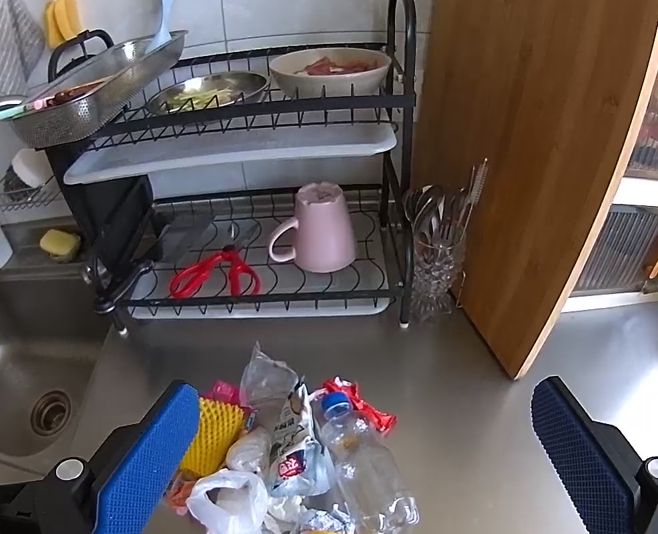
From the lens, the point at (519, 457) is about 38 cm away.
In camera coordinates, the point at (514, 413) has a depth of 42 cm.
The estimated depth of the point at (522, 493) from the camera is 35 cm.
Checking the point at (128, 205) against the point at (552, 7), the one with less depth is the point at (552, 7).
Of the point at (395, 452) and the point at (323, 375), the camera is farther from the point at (323, 375).
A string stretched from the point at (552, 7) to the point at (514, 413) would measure 44 cm.
